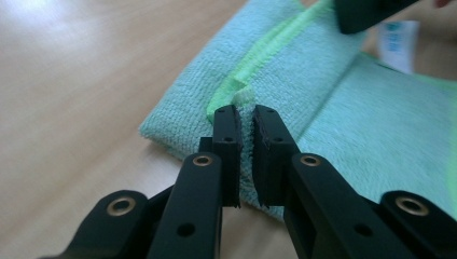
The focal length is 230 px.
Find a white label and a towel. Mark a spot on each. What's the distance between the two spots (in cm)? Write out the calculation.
White label: at (398, 43), depth ≈ 17.6 cm
Towel: at (333, 124), depth ≈ 12.3 cm
Gap in the image plane ≈ 9.7 cm
Depth gap = 17.6 − 12.3 = 5.3 cm
Distance = √(gap in the image plane² + depth gap²) = √(9.7² + 5.3²) = 11.1 cm
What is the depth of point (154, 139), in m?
0.11
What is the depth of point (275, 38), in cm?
12.0
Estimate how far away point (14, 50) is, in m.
0.15
